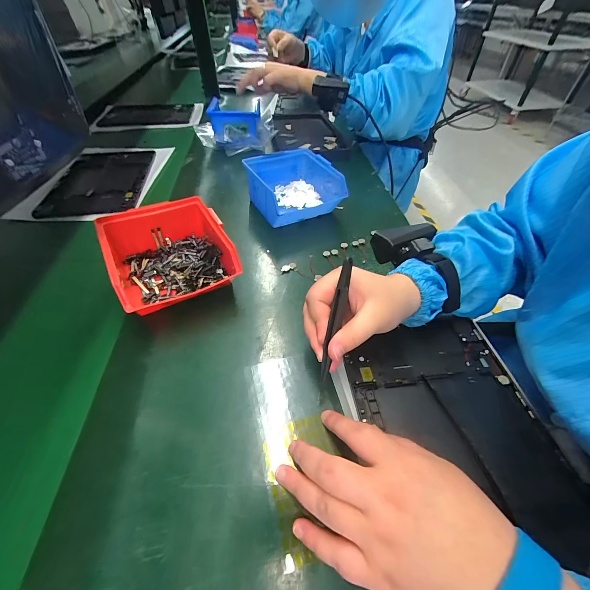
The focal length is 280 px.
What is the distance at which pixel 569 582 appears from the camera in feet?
0.45

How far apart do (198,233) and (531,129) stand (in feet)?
8.14

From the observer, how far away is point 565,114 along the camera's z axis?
5.812 feet

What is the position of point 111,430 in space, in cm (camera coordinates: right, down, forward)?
(-15.0, 11.0, 22.7)

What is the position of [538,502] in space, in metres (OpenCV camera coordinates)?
(0.177, 0.150, 0.201)

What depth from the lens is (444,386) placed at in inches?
10.32

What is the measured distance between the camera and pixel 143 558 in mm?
181

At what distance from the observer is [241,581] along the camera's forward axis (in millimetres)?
175

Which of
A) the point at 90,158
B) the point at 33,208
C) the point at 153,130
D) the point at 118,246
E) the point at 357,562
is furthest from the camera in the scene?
the point at 153,130

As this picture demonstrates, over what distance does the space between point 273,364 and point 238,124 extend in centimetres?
51.8

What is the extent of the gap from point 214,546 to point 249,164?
45.3 centimetres

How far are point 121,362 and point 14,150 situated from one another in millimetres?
180

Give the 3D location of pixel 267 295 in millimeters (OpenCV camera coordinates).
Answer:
(-34, 0, 340)

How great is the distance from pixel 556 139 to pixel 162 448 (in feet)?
9.16

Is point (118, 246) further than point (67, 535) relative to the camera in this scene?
Yes

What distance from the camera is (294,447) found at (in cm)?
22.0

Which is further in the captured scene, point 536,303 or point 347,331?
point 536,303

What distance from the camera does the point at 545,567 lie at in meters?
0.14

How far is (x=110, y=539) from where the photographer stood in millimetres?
185

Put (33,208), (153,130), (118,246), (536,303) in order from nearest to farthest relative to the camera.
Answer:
1. (536,303)
2. (118,246)
3. (33,208)
4. (153,130)

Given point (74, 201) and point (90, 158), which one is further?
point (90, 158)

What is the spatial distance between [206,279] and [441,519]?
293mm

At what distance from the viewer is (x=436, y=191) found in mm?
1996
